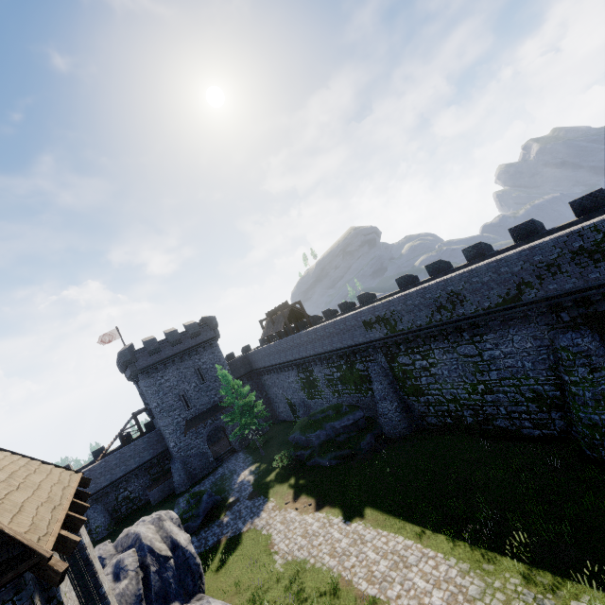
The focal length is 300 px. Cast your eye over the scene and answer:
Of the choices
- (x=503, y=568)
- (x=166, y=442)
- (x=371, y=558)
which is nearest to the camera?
(x=503, y=568)

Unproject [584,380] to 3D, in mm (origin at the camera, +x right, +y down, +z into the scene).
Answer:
(12819, 3543, 13742)

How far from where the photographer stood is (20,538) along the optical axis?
498 cm

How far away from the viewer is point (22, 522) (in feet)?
18.2

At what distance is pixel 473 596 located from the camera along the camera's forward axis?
10.8m

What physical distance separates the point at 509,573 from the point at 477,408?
9.84 metres

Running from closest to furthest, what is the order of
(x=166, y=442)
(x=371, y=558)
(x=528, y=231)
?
(x=371, y=558) < (x=528, y=231) < (x=166, y=442)

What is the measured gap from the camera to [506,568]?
11266mm

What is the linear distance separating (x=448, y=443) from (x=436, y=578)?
924cm

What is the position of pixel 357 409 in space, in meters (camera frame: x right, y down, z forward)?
(4.80, 9.32, 26.28)

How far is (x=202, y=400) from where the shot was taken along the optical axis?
37500 mm

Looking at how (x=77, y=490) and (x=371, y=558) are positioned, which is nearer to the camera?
(x=77, y=490)

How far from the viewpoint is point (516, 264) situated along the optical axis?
14898 millimetres

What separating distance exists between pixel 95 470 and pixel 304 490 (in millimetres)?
25246

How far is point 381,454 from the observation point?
22484 mm

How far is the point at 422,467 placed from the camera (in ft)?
62.4

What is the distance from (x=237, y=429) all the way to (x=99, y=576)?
24.4 metres

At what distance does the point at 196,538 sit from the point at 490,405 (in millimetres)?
22728

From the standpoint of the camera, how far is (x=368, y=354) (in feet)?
83.3

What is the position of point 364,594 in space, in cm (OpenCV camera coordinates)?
(260, 1224, 1270)

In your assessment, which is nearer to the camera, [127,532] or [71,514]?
[71,514]

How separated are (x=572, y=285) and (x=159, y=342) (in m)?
37.6

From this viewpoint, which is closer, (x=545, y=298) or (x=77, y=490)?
(x=77, y=490)
